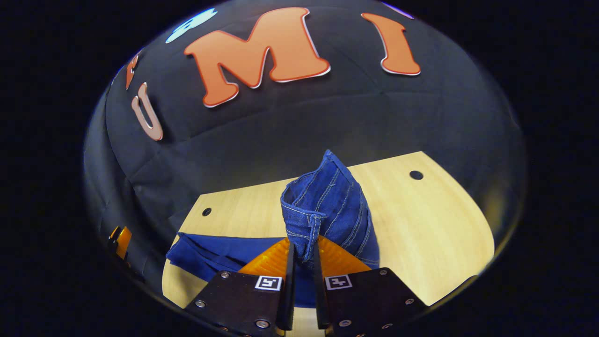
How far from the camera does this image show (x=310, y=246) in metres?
0.118

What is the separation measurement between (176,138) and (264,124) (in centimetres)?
36.4

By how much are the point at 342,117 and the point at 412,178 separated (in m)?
0.302

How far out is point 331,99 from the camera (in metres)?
0.359

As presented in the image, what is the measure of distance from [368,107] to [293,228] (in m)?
0.435

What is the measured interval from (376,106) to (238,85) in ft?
1.309

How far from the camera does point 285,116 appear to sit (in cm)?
39.9

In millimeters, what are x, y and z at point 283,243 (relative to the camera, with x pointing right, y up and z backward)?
(-11, -58, -123)

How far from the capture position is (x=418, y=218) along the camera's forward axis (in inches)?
10.89

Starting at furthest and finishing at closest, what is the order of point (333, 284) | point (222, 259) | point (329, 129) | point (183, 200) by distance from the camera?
point (183, 200) → point (329, 129) → point (222, 259) → point (333, 284)

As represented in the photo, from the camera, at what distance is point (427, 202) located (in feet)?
0.970

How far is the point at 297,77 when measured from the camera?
314 millimetres

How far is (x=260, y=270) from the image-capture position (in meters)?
0.081

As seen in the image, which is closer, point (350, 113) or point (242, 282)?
point (242, 282)

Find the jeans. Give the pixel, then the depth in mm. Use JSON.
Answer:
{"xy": [210, 250], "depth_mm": 319}

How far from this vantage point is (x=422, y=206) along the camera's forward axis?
295 mm

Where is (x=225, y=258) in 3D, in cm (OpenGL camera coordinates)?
(-17.0, -20.3, -29.8)

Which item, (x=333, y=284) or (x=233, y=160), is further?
(x=233, y=160)
